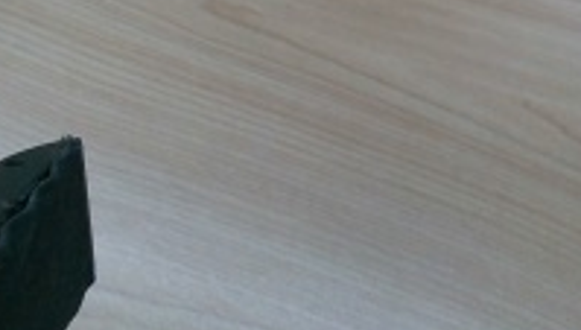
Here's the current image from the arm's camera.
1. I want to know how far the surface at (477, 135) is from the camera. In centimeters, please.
21.1 centimeters
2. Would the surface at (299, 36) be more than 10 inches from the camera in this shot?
no
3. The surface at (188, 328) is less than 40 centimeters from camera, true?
yes
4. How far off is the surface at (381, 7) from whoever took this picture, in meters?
0.229 meters
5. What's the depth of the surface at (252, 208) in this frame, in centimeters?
19.3 centimeters
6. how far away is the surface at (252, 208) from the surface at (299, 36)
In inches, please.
2.6 inches
